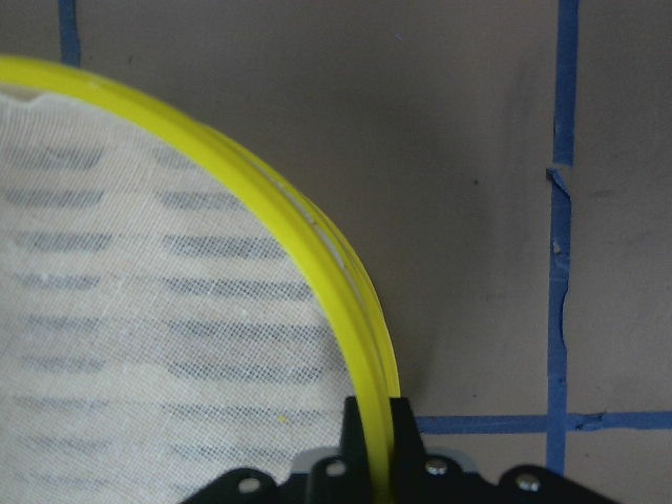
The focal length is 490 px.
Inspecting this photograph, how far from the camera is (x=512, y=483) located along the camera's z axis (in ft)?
0.364

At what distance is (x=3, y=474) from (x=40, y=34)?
20.0 centimetres

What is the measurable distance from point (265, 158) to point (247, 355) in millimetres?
108

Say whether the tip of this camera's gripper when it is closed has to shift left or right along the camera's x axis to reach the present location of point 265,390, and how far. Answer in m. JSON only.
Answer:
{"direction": "left", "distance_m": 0.038}

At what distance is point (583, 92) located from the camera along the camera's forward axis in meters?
0.236

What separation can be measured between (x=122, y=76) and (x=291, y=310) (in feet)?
0.513

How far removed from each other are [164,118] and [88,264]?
0.083 meters

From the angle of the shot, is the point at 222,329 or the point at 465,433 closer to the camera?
the point at 222,329

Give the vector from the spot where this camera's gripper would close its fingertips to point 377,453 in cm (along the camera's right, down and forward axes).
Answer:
(-0.2, -0.8, -3.9)

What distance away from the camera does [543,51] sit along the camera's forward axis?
0.769 feet

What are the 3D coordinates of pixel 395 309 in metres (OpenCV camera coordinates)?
(0.030, 0.029, 0.250)

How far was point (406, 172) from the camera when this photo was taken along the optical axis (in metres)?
0.242

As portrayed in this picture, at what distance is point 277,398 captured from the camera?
6.83 inches

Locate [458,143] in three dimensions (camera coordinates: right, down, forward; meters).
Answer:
(0.060, -0.054, 0.240)

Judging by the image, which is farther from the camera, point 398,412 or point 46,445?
point 46,445

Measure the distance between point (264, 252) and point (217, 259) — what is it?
0.70 inches

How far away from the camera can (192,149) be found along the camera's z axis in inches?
4.63

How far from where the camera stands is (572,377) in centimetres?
25.3

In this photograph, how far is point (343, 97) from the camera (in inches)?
9.38

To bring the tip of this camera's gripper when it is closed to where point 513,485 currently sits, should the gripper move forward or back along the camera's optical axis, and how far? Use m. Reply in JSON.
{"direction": "back", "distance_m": 0.051}

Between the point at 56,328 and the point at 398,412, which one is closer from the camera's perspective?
the point at 398,412

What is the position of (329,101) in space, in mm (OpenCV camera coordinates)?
(-4, -75, 238)

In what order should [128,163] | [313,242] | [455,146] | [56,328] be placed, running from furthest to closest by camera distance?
[455,146] > [56,328] > [128,163] > [313,242]

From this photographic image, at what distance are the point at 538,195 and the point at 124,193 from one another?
0.620 feet

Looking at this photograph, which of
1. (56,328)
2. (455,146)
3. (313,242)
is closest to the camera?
(313,242)

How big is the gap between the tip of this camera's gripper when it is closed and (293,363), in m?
0.035

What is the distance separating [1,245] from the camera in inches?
6.82
